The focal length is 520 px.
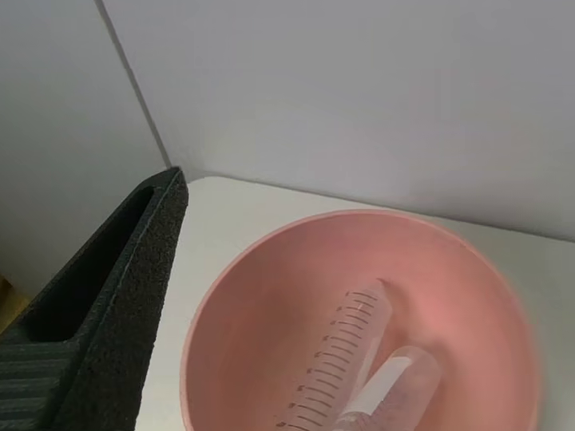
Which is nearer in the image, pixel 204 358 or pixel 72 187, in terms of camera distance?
pixel 204 358

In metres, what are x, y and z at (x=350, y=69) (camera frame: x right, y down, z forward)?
(0.035, -0.080, 0.278)

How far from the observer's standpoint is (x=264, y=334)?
0.276m

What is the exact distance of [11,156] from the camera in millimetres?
480

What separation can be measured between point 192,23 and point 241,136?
8.6 centimetres

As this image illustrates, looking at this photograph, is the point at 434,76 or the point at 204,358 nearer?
the point at 204,358

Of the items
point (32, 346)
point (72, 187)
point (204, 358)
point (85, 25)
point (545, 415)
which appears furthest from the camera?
point (72, 187)

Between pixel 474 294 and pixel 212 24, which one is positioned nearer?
pixel 474 294

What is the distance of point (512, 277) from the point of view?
0.313 m

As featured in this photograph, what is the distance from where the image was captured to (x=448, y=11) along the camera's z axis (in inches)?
9.05

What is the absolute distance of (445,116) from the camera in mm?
280

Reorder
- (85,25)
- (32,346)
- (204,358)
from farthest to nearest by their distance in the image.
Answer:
(85,25) > (204,358) > (32,346)

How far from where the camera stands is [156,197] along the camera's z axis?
10.9 cm

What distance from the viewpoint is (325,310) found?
290mm

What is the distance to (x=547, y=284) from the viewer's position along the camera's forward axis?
1.002 ft

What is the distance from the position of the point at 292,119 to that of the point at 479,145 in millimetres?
116

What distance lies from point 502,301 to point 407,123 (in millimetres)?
119

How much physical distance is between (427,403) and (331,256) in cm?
9.0

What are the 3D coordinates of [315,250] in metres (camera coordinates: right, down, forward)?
(0.016, 0.018, 0.276)

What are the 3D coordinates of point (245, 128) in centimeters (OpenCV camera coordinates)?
(-2.6, -5.8, 34.5)

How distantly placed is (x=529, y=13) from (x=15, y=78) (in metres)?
0.342

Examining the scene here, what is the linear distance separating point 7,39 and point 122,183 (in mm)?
141

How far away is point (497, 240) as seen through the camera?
331 mm
